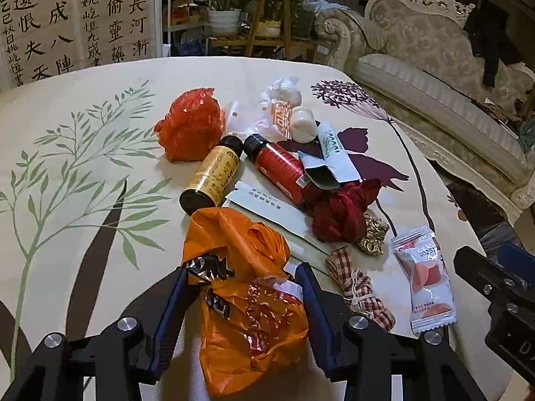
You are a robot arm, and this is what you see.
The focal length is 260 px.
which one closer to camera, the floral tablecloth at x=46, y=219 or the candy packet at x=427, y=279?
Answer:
The candy packet is in front.
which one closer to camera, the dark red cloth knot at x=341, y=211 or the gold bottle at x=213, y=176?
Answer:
The dark red cloth knot is in front.
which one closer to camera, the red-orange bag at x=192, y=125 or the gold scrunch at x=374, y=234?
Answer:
The gold scrunch is in front.
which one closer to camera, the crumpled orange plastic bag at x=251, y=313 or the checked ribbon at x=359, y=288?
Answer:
The crumpled orange plastic bag is in front.
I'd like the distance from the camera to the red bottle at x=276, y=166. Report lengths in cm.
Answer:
It's roughly 17.9 cm from the lens.
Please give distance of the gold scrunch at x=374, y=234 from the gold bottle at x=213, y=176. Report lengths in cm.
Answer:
10.7 cm or so.
